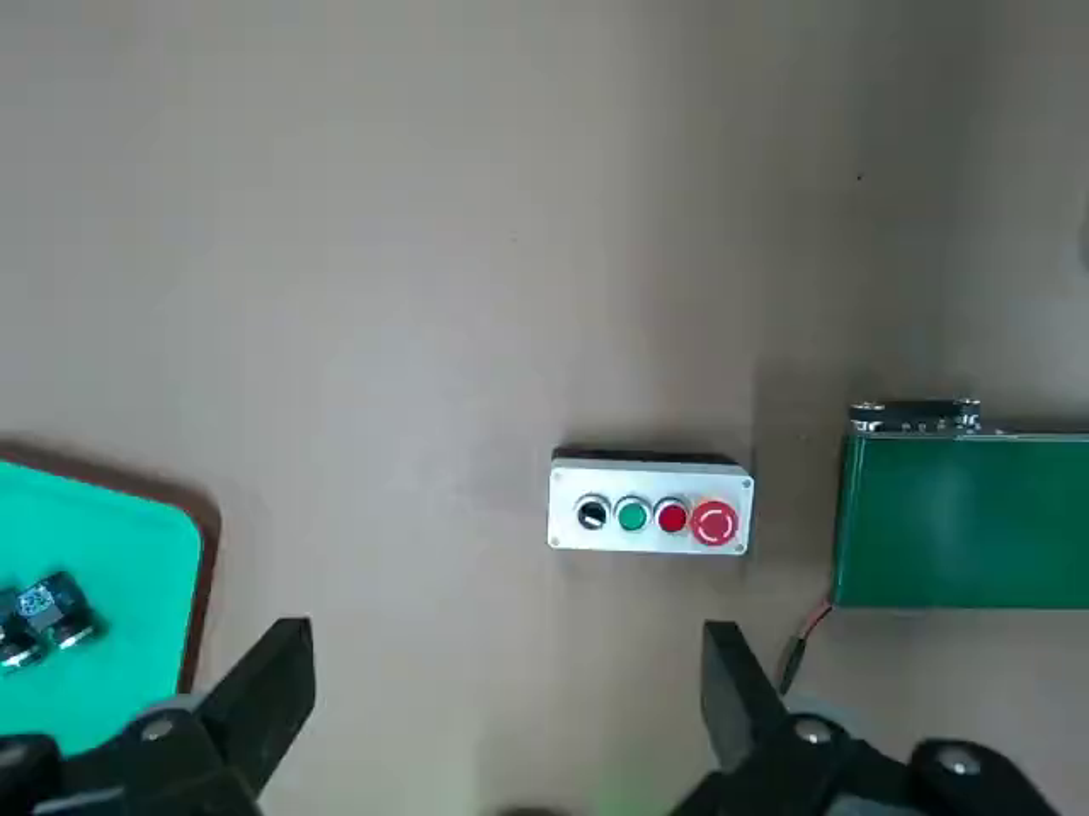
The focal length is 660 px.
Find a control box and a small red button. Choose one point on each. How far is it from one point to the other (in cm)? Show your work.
Control box: at (618, 502), depth ≈ 55.0 cm
Small red button: at (712, 519), depth ≈ 53.9 cm
Gap in the image plane ≈ 7.6 cm
Depth gap = 55.0 - 53.9 = 1.1 cm
Total distance = √(gap in the image plane² + depth gap²) = √(7.6² + 1.1²) = 7.7 cm
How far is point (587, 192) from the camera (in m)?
0.567
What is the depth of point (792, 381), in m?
0.596
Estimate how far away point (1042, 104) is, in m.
0.546
